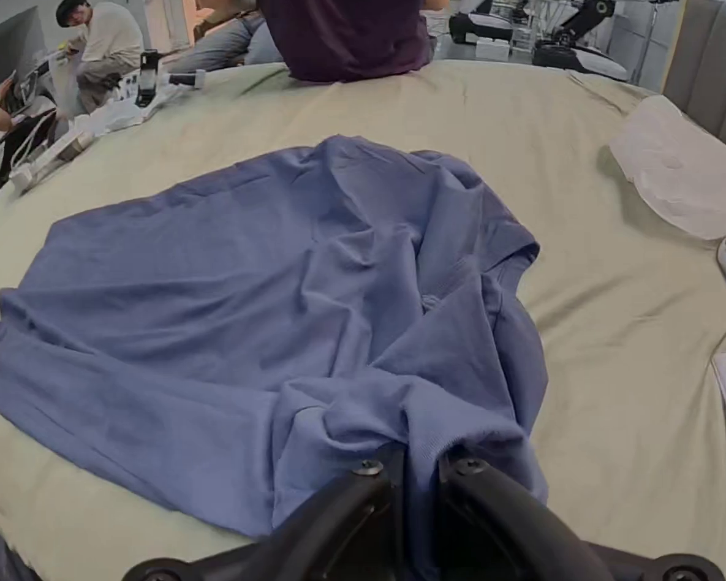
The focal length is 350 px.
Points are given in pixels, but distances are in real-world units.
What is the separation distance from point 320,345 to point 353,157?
18.9cm

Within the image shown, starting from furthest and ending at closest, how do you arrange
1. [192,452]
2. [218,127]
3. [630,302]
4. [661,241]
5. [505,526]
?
[218,127] → [661,241] → [630,302] → [192,452] → [505,526]

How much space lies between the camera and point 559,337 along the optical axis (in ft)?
0.710

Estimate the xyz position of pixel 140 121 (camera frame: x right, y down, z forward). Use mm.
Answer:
(-539, -386, 662)

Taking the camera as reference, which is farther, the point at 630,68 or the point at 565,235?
the point at 630,68

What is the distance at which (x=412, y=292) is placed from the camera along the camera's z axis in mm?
233

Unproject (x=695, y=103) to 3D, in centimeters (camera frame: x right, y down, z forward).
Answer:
(78.4, -47.6, 49.2)

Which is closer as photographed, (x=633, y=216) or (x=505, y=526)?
(x=505, y=526)

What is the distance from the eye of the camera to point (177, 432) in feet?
0.635

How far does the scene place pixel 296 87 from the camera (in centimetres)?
64.4

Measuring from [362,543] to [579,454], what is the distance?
16.4cm

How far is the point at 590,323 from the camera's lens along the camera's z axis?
0.219 m

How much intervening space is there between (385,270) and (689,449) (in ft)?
0.837

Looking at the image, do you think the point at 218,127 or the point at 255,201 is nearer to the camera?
the point at 255,201

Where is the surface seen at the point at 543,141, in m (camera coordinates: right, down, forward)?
(0.244, -0.213, 0.412)

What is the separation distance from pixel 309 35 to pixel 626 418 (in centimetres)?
78.7

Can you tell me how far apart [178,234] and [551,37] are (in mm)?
2717

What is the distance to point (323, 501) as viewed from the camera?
0.071 meters

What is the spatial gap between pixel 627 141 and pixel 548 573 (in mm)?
484

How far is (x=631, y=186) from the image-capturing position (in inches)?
13.16

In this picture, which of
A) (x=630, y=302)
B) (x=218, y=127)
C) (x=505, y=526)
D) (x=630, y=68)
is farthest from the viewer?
(x=630, y=68)

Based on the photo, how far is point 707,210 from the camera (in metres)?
0.252

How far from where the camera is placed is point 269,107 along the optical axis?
569mm
